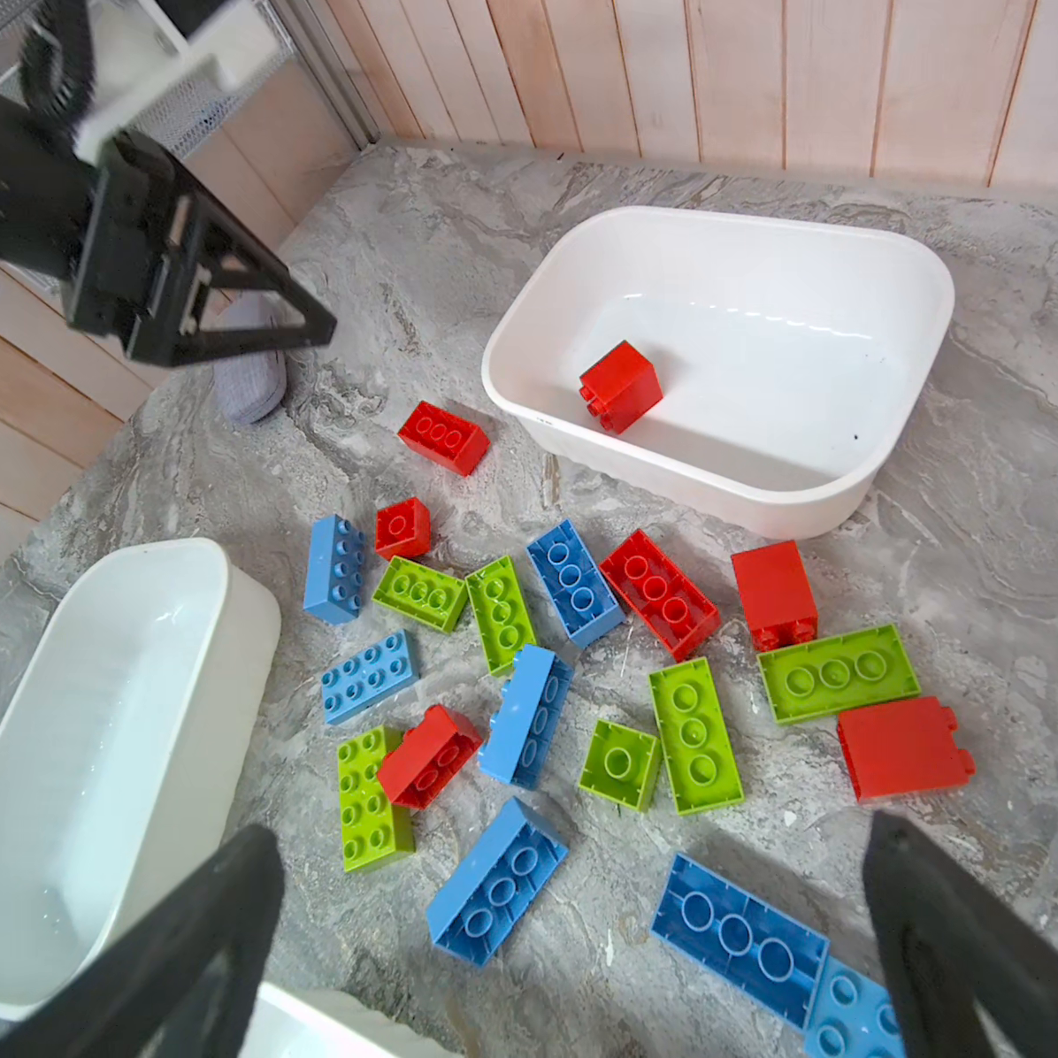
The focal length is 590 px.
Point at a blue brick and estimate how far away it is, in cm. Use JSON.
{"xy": [507, 868], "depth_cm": 28.0}
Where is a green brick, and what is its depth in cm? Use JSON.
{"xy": [707, 786], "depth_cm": 27.7}
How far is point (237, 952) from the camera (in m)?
0.082
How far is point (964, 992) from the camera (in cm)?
7.7
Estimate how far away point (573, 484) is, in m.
0.395
